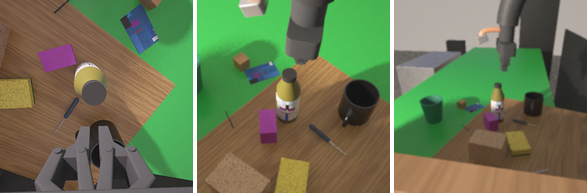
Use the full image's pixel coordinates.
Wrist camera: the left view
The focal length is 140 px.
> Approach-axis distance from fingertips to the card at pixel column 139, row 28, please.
229 mm
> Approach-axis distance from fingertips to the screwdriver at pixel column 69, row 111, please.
196 mm
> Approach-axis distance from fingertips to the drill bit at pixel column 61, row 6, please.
212 mm
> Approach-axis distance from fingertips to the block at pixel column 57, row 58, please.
159 mm
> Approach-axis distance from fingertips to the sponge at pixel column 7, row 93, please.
172 mm
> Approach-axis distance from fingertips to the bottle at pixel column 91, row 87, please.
56 mm
